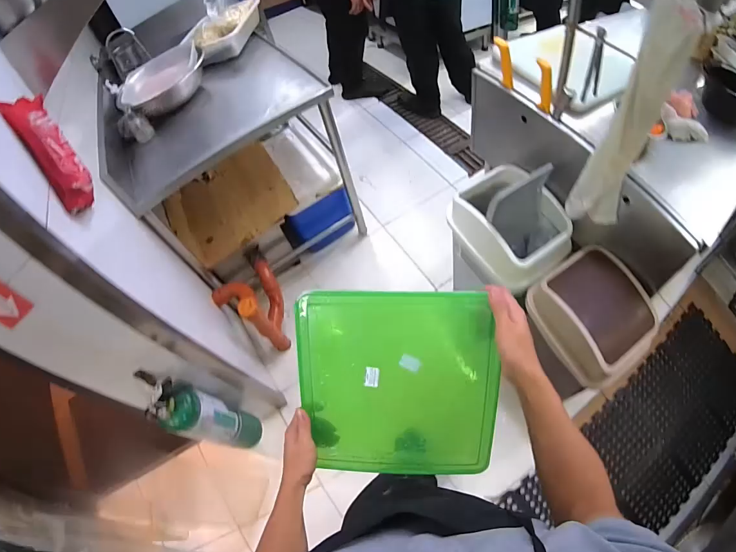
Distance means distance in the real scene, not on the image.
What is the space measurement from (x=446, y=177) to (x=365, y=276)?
2.053 ft

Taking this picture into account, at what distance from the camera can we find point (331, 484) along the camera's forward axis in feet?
4.100

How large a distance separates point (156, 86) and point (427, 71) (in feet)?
4.601

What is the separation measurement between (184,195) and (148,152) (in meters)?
0.585

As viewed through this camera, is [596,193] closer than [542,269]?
Yes

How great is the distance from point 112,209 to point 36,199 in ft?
1.203

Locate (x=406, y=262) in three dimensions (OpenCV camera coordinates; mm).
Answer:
(170, -60, 1736)

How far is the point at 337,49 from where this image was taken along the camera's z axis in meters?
2.049

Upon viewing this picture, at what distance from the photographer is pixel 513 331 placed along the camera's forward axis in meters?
0.492

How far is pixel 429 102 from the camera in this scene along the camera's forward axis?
211.3 cm

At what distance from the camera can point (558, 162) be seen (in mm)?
913

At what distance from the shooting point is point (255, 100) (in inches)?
45.23

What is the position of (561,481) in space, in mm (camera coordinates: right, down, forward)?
(236, 251, 394)

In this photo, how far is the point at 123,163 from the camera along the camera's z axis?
1.137 m

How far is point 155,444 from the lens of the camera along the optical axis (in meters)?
1.471

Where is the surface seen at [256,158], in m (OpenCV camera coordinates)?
(-0.464, -0.489, 1.556)

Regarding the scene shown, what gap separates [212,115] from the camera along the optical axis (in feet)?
3.806

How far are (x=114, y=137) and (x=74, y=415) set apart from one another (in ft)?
4.747

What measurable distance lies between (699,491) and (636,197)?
1.243 m
